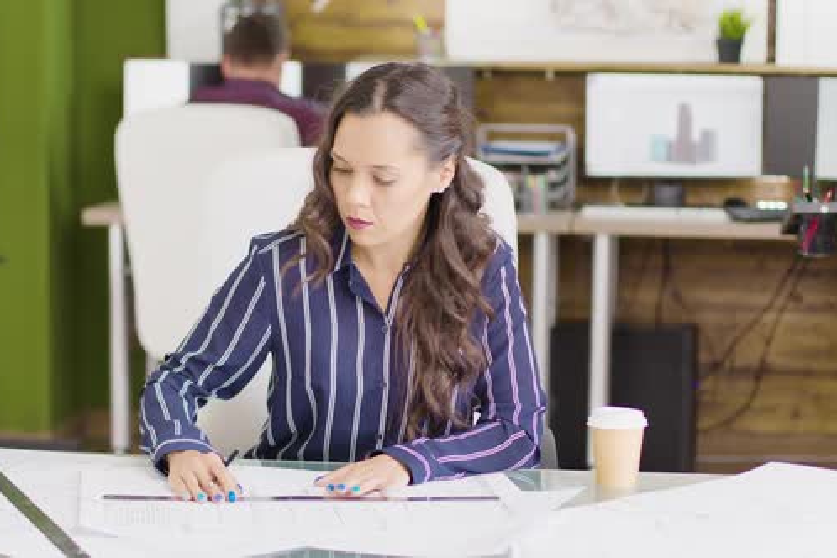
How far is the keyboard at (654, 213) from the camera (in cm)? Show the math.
Endpoints: (579, 212), (728, 215)
True size: about 38.6 cm
Size in pixels = sqrt((728 - 579)^2 + (215 - 212)^2) = 149 px
Focal length: about 1620 px
Depth = focal length * true size / size in pixels = 1620 * 38.6 / 149 = 419.7 cm
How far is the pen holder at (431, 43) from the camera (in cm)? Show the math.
Endpoints: (430, 28), (430, 62)
True size: about 9.9 cm
Size in pixels = 62 - 28 = 34 px
Depth = focal length * true size / size in pixels = 1620 * 9.9 / 34 = 471.7 cm
